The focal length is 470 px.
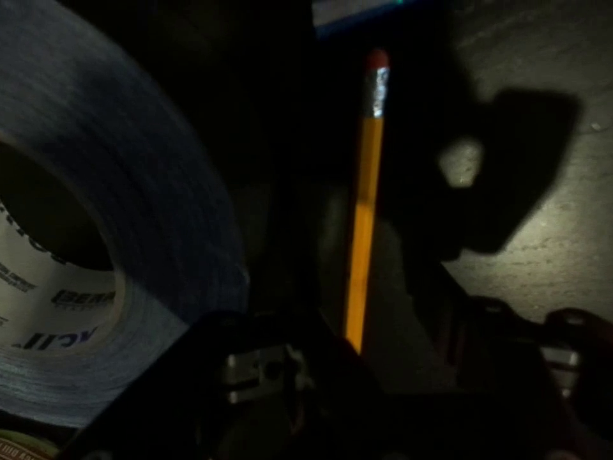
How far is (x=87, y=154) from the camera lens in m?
0.115

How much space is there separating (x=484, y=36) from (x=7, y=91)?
126 mm

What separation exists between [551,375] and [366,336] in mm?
103

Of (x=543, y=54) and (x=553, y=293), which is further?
(x=553, y=293)

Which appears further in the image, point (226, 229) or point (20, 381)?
point (20, 381)

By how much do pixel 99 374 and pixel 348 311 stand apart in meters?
0.092

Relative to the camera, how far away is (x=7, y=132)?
0.376ft

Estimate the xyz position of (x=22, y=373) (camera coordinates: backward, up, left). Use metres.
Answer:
(-0.159, -0.050, 0.099)

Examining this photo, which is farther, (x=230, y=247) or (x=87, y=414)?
(x=87, y=414)

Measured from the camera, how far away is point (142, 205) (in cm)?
12.0

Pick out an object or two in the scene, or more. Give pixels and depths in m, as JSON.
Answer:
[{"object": "pencil", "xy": [365, 211], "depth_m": 0.163}, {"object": "tape", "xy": [159, 186], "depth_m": 0.117}]

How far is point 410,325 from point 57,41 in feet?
0.500

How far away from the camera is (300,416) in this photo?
104 mm

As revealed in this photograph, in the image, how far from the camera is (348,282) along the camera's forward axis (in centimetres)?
17.8

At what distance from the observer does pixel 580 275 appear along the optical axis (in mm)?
169

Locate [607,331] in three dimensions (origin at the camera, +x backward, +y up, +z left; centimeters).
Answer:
(-11.8, -2.5, -7.3)

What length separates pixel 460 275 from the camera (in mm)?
175

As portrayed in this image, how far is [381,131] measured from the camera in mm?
150
